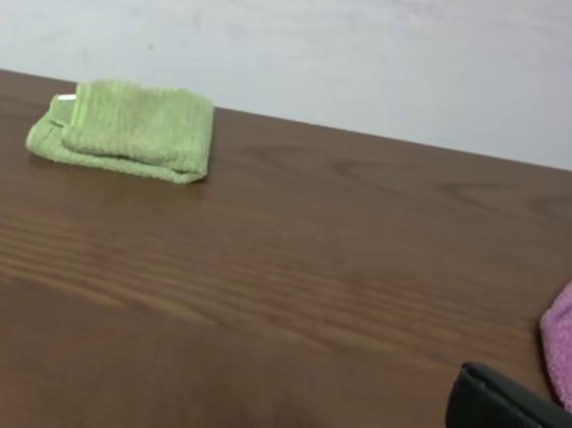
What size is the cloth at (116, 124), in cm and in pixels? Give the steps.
Physical size ≈ 15.9 cm
Endpoints: (47, 112), (208, 141)
Size in pixels = sqrt((208 - 47)^2 + (141 - 112)^2) = 164 px
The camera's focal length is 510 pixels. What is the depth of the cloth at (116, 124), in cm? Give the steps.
Distance = focal length * physical size / size in pixels = 510 * 15.9 / 164 = 49.4 cm
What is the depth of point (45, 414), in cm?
26.1
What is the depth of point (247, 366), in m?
0.30
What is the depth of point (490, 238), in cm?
45.0
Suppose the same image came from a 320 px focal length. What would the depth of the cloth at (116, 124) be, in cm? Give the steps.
Distance = focal length * physical size / size in pixels = 320 * 15.9 / 164 = 31.0 cm
